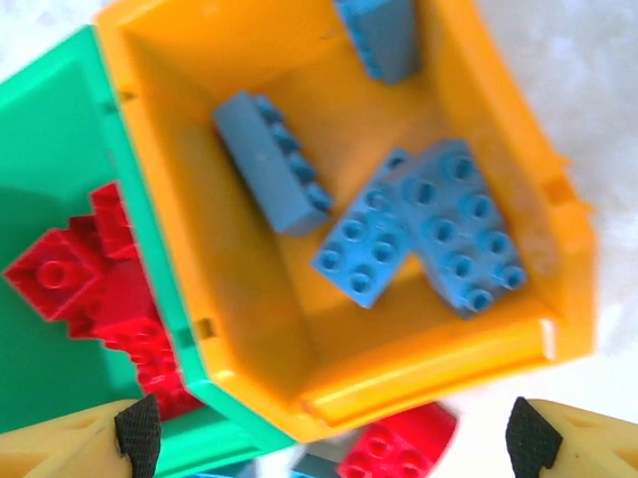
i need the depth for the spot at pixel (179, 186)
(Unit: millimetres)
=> 158 mm
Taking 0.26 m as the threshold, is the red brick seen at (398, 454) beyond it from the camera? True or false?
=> false
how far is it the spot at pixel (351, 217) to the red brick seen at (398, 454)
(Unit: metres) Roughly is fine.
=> 0.10 m
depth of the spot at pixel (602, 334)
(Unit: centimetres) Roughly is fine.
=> 18 cm
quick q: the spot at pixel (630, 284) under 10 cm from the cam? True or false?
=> false
